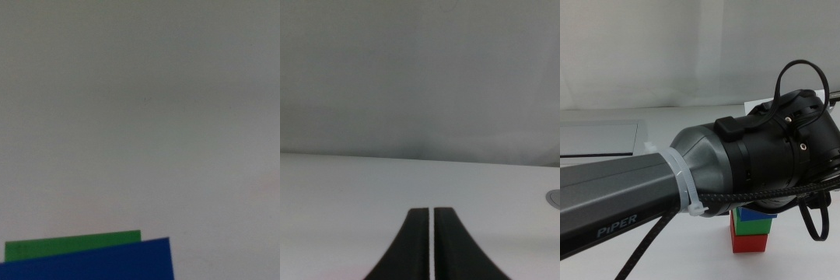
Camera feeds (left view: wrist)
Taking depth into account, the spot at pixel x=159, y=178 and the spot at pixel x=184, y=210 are 26 mm apart.
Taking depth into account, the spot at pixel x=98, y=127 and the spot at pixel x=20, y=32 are 87 mm apart.
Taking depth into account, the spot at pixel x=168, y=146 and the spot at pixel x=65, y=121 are 70 mm apart.
